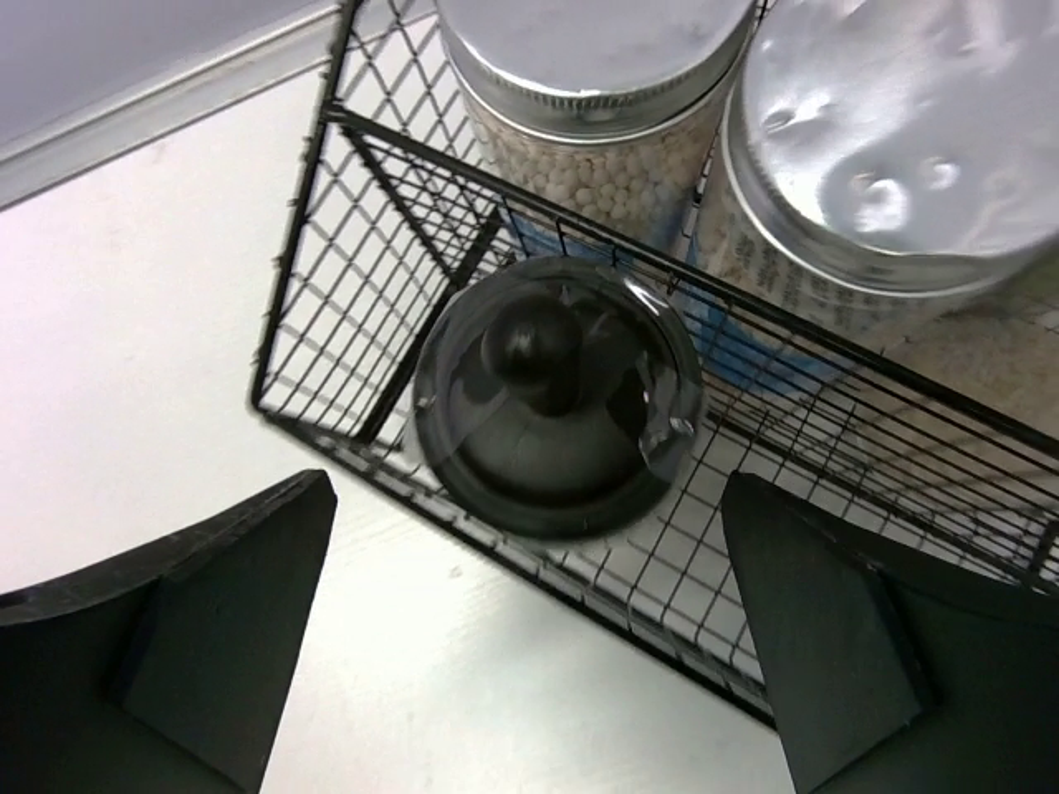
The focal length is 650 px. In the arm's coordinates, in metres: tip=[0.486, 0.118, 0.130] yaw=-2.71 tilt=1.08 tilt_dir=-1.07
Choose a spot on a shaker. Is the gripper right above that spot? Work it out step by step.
Shaker: pixel (555, 397)
Where the gripper would land: (523, 485)
Offset right in the image ≈ 0.011 m
Offset up in the image ≈ 0.012 m
Image right, in the arm's axes = (cos(yaw), sin(yaw)) = (cos(-2.71), sin(-2.71)) = (-0.908, -0.418)
Image up, in the arm's axes = (-sin(yaw), cos(yaw)) = (0.418, -0.908)
Move = offset right * image right + offset up * image up = 0.011 * (-0.908, -0.418) + 0.012 * (0.418, -0.908) = (-0.005, -0.015) m
Goal = tip + move = (0.486, 0.118) + (-0.005, -0.015) = (0.481, 0.103) m
Distance to move = sqrt((-0.005)^2 + (-0.015)^2) = 0.016 m
Lined up (within 0.02 m)? 0.016 < 0.02, so yes
